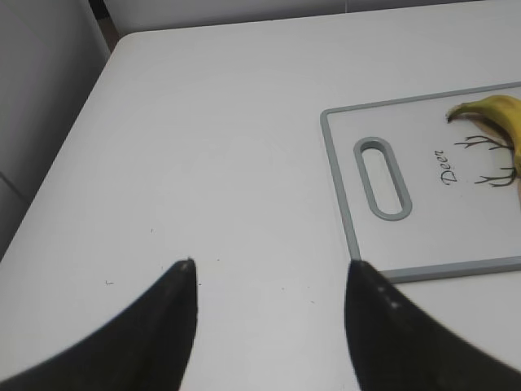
After going 50 centimeters forward, am I still short of the board at (423, 236)?
A) Yes B) No
Answer: B) No
Is the board at (423, 236) left or right of the robot hand?
A) left B) right
Answer: B) right
